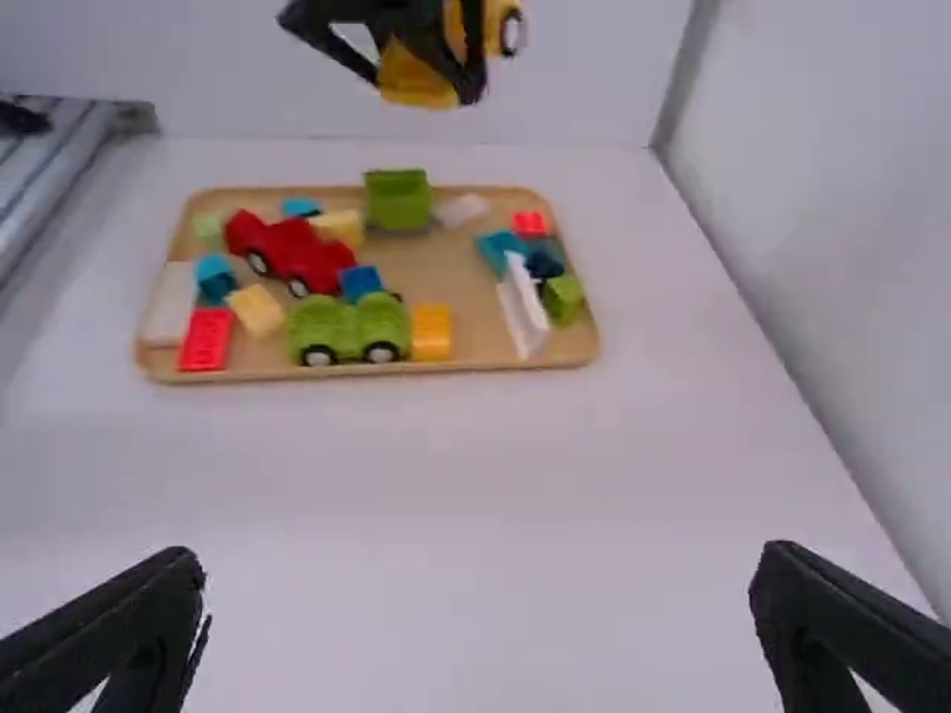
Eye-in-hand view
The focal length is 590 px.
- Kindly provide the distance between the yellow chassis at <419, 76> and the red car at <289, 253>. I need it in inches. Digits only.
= 9.3
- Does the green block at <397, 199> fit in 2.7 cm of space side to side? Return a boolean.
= false
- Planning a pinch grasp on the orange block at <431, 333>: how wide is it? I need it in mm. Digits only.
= 33
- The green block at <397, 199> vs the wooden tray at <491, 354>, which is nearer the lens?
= wooden tray
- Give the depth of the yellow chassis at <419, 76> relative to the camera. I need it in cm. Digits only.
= 32.6
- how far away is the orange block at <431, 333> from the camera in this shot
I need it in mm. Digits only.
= 476
